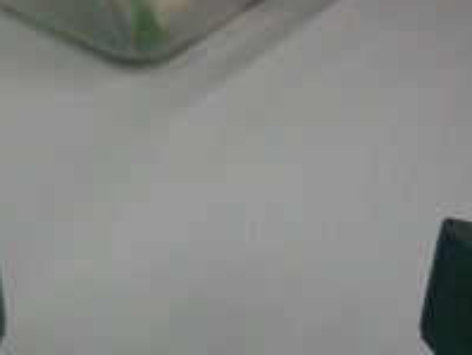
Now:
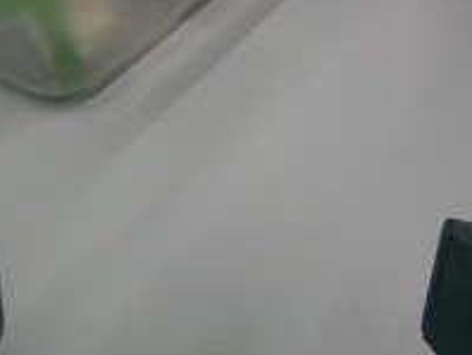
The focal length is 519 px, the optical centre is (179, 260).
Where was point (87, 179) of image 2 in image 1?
[154, 127]
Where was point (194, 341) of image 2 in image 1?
[242, 258]
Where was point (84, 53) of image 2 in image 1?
[162, 21]
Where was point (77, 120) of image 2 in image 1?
[148, 81]
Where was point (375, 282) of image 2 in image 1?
[405, 226]
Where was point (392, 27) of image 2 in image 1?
[437, 28]
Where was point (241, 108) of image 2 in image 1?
[295, 82]
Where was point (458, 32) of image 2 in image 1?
out of view
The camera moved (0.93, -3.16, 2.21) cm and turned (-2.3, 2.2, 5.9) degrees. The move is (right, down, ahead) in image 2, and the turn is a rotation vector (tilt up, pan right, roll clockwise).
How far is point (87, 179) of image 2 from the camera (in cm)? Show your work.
Same point in image 1: (154, 127)
Lens distortion: small
Corrected for the turn = (154, 127) rotated by (2.3, -2.2, -5.9) degrees = (119, 109)
Parallax in y = 109 − 179 = -70 px
Pixels from centre = 109 − 260 = -151 px
Depth = (focal length × move down − pixels from centre × move ahead) / parallax = (519 × (-3.16) − (-151) × 2.21) / (-70) = (-1640.04 − (-333.71)) / (-70) = -1306.33 / (-70) = 18.7 cm
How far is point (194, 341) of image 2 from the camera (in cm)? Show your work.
Same point in image 1: (242, 258)
Lens distortion: small
Corrected for the turn = (242, 258) rotated by (2.3, -2.2, -5.9) degrees = (220, 232)
Parallax in y = 232 − 341 = -109 px
Pixels from centre = 232 − 260 = -28 px
Depth = (focal length × move down − pixels from centre × move ahead) / parallax = (519 × (-3.16) − (-28) × 2.21) / (-109) = (-1640.04 − (-61.88)) / (-109) = -1578.16 / (-109) = 14.5 cm
